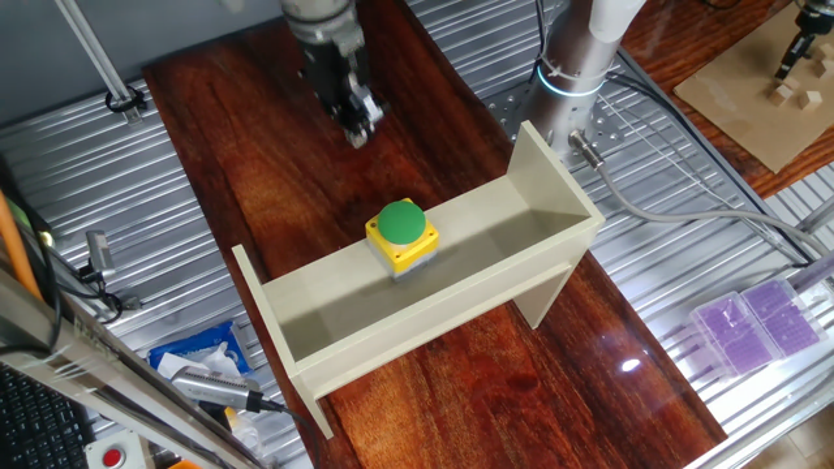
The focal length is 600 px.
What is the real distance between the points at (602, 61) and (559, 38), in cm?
8.5
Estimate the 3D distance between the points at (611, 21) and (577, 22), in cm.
5.4
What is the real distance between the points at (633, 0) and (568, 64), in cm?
14.8
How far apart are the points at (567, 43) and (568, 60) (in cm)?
3.2
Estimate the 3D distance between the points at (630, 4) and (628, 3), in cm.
0.6
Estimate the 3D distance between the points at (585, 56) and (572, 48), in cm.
2.6
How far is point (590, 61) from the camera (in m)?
1.00
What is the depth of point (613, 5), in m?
0.88
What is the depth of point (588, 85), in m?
1.06
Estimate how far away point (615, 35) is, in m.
0.97
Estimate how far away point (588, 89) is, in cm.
106.7
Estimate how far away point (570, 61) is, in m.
1.01
